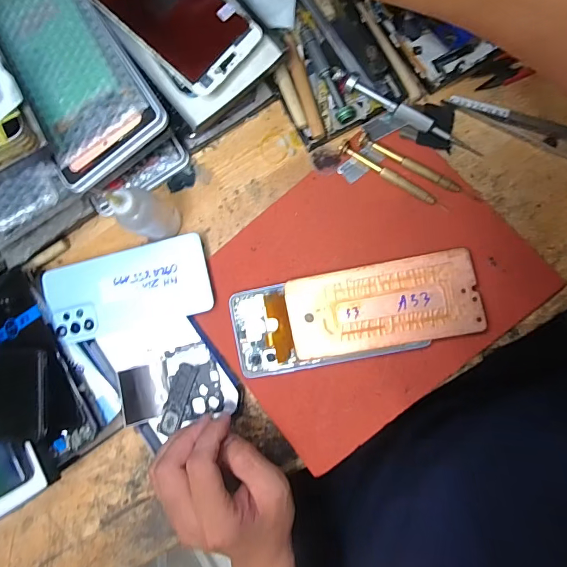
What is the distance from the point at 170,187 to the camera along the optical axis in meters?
0.381

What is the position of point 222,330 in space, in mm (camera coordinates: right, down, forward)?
(-56, 39, 364)

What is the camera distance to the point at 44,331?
363mm

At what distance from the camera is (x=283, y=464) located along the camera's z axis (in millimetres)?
369

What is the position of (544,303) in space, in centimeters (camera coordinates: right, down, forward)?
(20.8, 1.4, 35.3)

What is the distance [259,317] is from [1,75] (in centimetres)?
27.1

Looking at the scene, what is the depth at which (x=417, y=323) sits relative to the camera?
349mm

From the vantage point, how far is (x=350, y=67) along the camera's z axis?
1.182ft

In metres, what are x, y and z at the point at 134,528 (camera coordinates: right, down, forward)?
(-0.134, 0.214, 0.372)

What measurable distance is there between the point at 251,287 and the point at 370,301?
4.03 inches

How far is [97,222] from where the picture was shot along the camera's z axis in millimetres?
393

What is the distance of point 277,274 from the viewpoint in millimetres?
366

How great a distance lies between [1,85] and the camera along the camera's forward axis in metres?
0.270

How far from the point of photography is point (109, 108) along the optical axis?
300 mm

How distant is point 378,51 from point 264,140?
0.124 m

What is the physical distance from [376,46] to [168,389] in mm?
356

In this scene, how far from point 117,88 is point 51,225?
148 millimetres

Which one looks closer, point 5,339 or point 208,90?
point 208,90

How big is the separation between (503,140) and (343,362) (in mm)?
230

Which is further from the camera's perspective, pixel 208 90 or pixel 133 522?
pixel 133 522
